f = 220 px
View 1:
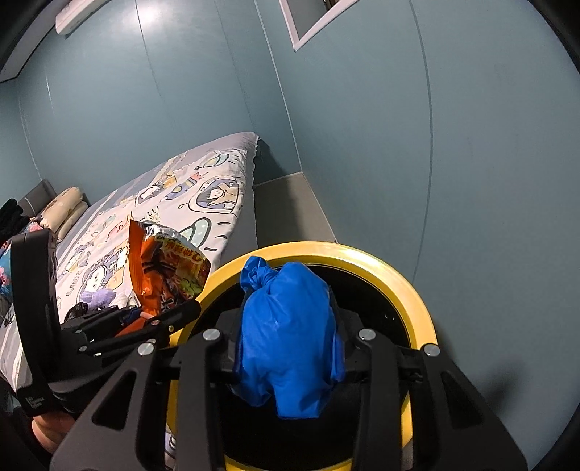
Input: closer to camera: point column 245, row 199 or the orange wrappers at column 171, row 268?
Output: The closer one is the orange wrappers at column 171, row 268.
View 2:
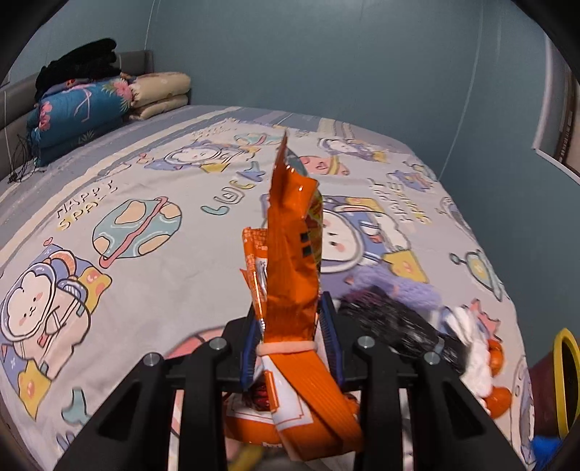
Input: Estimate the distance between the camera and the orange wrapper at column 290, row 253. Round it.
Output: It's roughly 7 cm from the lens.
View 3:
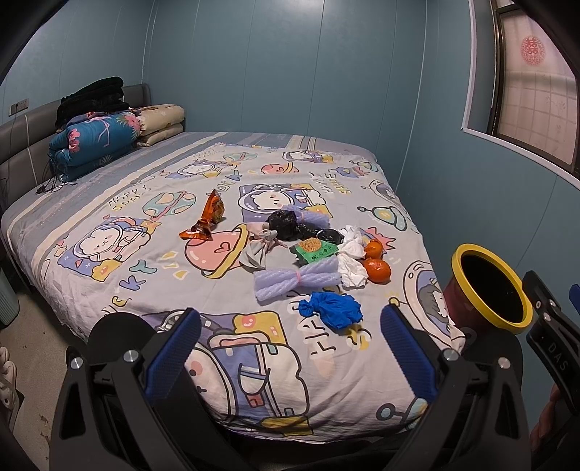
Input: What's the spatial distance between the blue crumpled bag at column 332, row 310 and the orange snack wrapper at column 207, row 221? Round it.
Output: About 35 cm apart.
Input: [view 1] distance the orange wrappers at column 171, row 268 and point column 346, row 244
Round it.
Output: 80 cm or so.
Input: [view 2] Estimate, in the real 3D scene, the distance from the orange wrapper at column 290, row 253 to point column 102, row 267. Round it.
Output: About 32 cm apart.
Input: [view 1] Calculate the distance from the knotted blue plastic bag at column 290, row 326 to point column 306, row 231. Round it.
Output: I get 110 cm.
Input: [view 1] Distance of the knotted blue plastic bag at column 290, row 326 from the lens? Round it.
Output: Looks like 9 cm.
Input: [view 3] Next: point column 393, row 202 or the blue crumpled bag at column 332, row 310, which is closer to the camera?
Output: That would be the blue crumpled bag at column 332, row 310.
